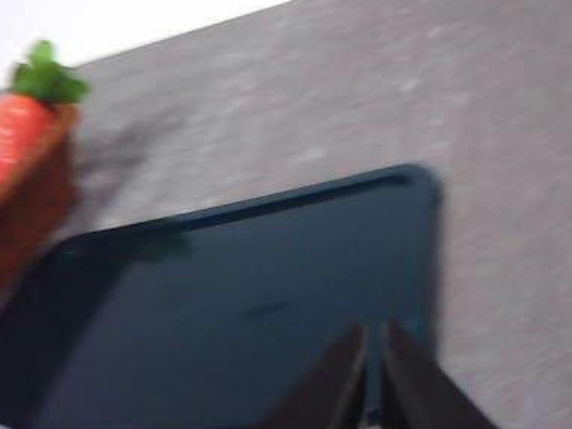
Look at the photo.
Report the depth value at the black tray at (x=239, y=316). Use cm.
The camera is 33.4 cm from the black tray at (x=239, y=316).

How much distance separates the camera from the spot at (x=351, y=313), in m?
It's roughly 0.300 m from the lens.

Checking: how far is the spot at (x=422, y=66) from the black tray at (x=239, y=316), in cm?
roughly 24.6 cm

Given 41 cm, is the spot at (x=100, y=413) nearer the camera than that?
Yes.

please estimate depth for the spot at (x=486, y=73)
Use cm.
I'd estimate 42.8 cm.

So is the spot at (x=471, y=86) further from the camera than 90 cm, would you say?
No.

